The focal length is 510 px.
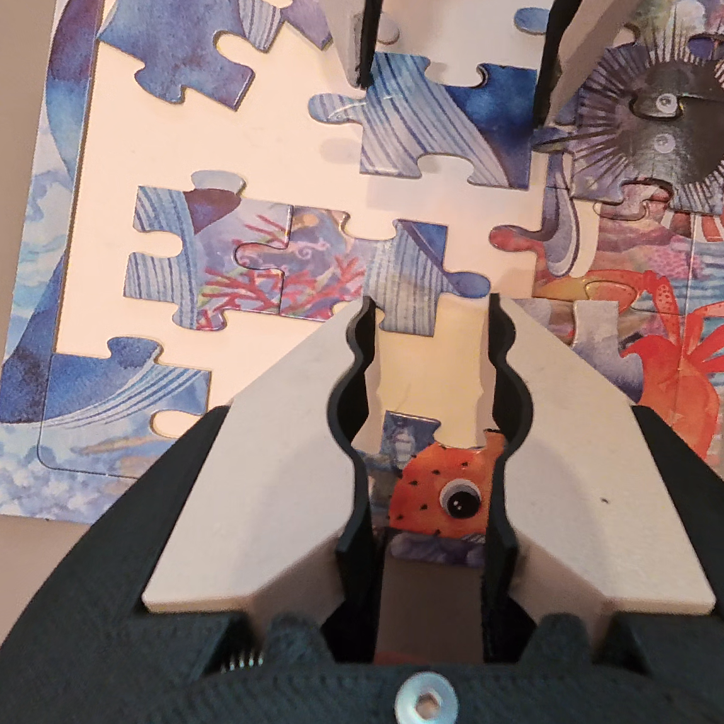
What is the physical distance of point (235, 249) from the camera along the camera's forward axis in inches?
6.33

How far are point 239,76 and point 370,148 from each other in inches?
1.80

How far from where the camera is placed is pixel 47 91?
0.553 feet

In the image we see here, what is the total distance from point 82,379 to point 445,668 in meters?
0.148

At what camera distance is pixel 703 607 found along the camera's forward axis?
0.185ft

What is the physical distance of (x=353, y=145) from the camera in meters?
0.158

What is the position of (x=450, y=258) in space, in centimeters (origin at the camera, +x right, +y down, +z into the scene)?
(2.8, -3.2, 15.3)

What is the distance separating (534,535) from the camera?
0.067 metres

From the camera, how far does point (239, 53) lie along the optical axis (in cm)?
16.2

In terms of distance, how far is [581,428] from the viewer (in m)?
0.084

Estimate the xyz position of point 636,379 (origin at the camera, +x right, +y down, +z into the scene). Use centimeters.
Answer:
(8.5, 0.5, 14.5)

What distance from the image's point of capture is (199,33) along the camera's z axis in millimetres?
163

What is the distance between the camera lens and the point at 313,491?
0.258ft

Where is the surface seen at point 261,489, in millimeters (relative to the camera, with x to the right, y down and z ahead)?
(-14, 19, 80)
